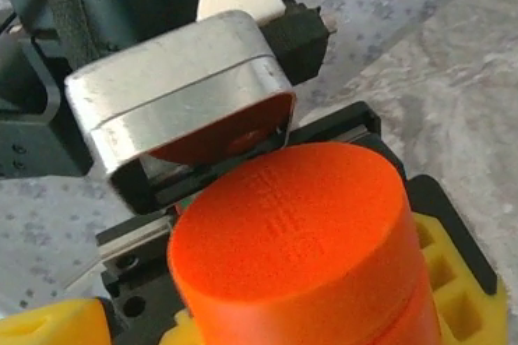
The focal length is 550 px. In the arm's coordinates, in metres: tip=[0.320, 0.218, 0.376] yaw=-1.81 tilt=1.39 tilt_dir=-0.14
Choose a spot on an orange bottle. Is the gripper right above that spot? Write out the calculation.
Orange bottle: at (298, 268)
Where the gripper would land: (326, 321)
Gap right in the picture ~ 0.001 m
Gap up in the picture ~ 0.003 m
Picture right, in the arm's axes = (cos(yaw), sin(yaw)) = (cos(-1.81), sin(-1.81)) = (-0.237, -0.972)
Picture up, in the arm's axes = (-sin(yaw), cos(yaw)) = (0.972, -0.237)
Move = gap right * picture right + gap up * picture up = 0.001 * (-0.237, -0.972) + 0.003 * (0.972, -0.237) = (0.003, -0.002) m
New position = tip + move = (0.320, 0.218) + (0.003, -0.002) = (0.323, 0.216) m
Distance to move = sqrt(0.003**2 + (-0.002)**2) = 0.004 m
Lined up (within 0.02 m)? 0.004 < 0.02, so yes
